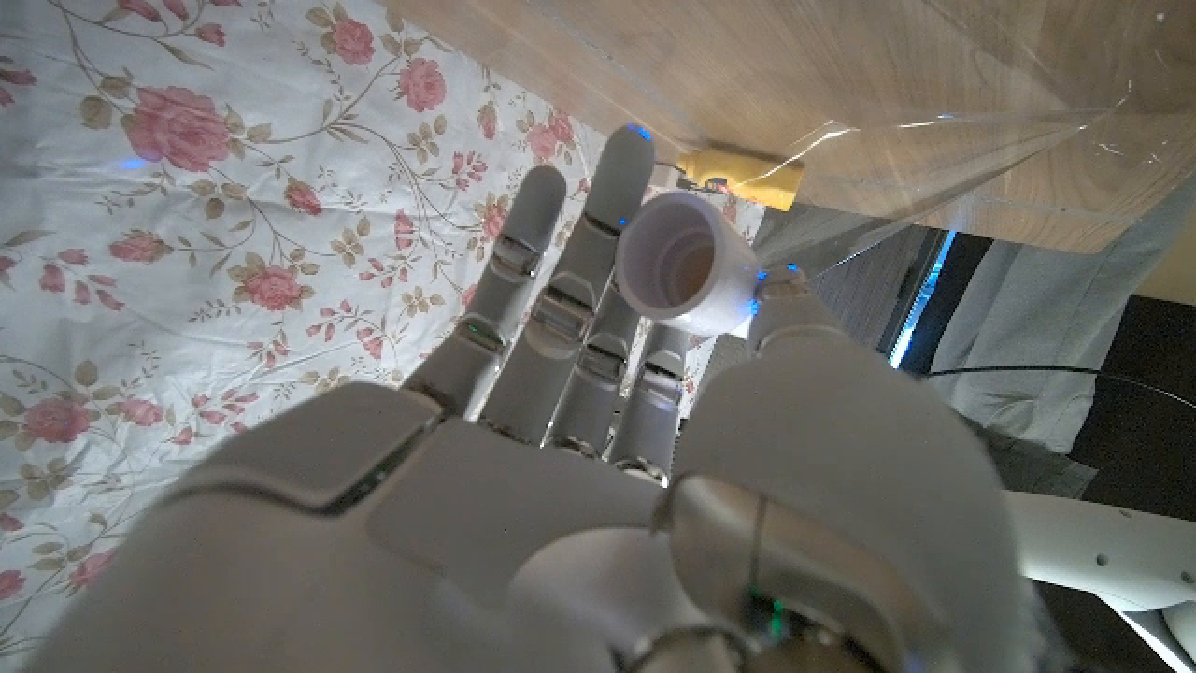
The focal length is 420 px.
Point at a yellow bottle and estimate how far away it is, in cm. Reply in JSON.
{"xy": [767, 184], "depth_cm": 61.3}
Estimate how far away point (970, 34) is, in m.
0.255
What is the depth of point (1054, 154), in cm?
36.1
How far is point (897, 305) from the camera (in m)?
1.786
